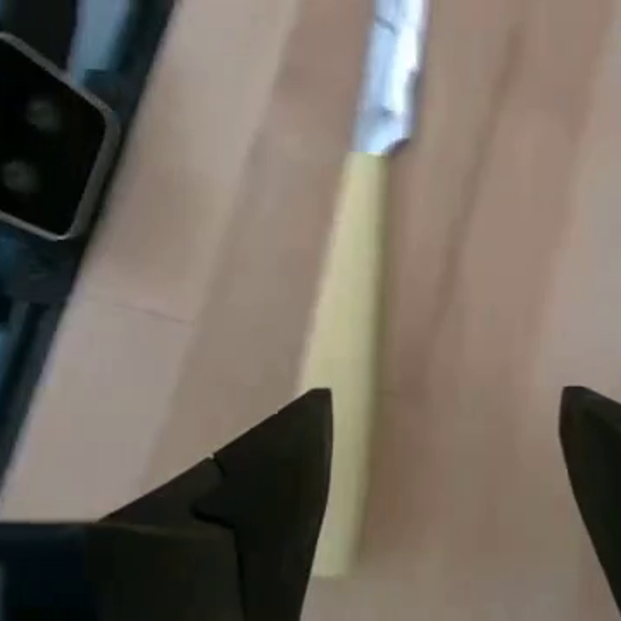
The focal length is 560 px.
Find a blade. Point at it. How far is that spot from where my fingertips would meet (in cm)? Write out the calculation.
Where the fingertips would meet: pixel (445, 410), depth ≈ 10.9 cm
Blade: pixel (394, 61), depth ≈ 17.0 cm
Ahead = object depth − fingertip depth = 17.0 − 10.9 = 6.1 cm
Right of the fingertips ≈ -1.0 cm
Down from the fingertips ≈ -9.6 cm
Straight-line distance = √(ahead² + right² + down²) = √(6.1² + (-1.0)² + (-9.6)²) = 11.4 cm
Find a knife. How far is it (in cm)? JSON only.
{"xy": [344, 335], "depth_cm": 15.5}
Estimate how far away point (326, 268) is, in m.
0.160
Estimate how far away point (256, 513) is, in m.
0.063
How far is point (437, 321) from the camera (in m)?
0.151
